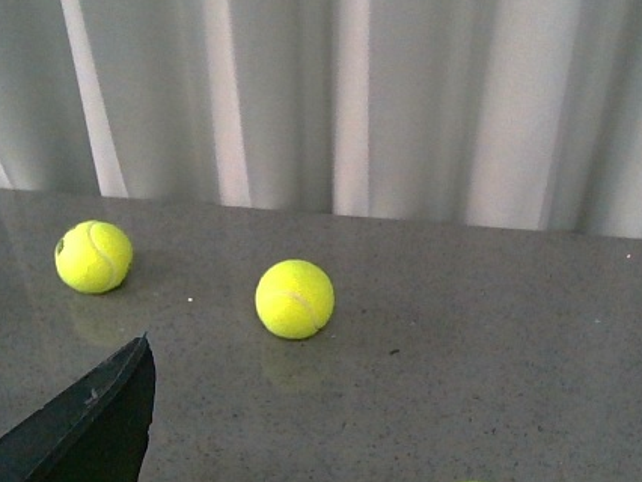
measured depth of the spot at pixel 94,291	57.2 centimeters
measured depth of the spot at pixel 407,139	66.5 centimeters
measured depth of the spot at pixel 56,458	7.3 centimeters
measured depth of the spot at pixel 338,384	48.2 centimeters
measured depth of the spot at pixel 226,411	46.0 centimeters
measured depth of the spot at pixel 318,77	65.3 centimeters
